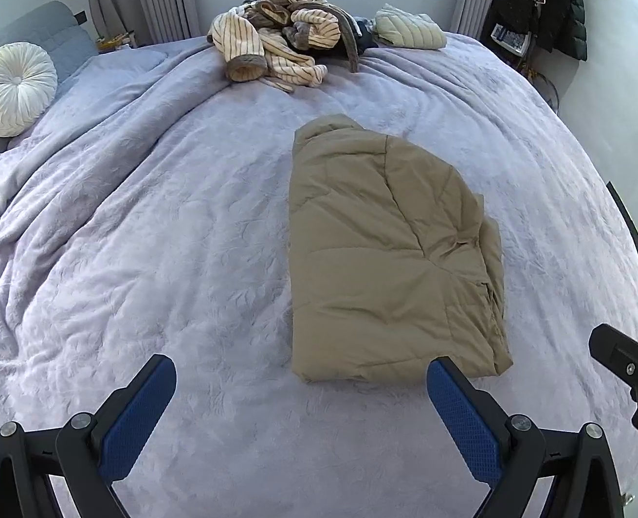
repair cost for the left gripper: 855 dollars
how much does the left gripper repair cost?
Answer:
855 dollars
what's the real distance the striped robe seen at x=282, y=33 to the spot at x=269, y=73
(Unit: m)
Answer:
0.177 m
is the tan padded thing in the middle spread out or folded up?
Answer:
folded up
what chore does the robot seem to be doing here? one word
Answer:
folding
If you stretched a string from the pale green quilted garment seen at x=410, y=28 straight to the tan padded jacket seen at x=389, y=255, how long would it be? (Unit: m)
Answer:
1.017 m
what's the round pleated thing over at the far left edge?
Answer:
a cream round cushion
